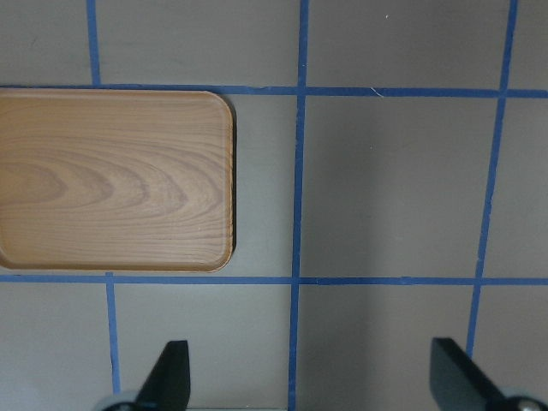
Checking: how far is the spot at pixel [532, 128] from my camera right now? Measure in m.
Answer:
0.487 metres.
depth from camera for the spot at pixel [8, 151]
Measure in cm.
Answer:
48.2 centimetres.
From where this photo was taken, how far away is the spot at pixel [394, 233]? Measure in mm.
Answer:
511 millimetres.
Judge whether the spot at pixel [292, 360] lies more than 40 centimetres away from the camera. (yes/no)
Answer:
Yes.
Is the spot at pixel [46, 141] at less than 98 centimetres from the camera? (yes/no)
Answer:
Yes.
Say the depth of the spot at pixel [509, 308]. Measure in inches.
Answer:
21.0 inches.
